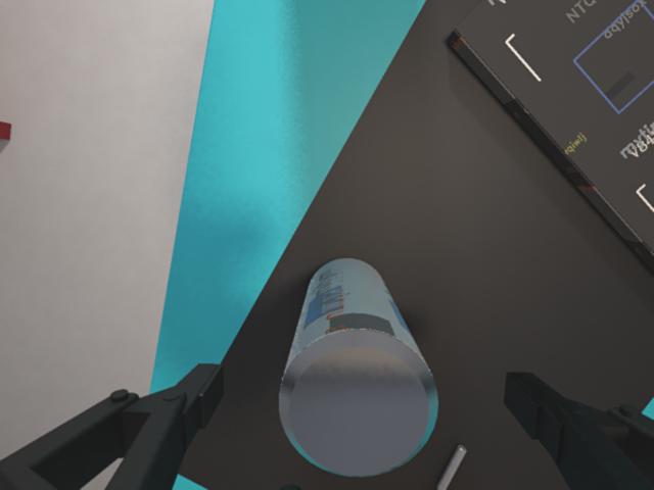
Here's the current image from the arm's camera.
The can at pixel (356, 377) appears at a camera distance of 4.5 inches.
The estimated depth of the spot at pixel (71, 237) from the camera is 47.2 inches.
Along the camera's viewing axis, the spot at pixel (633, 162) is 8.6 inches out.
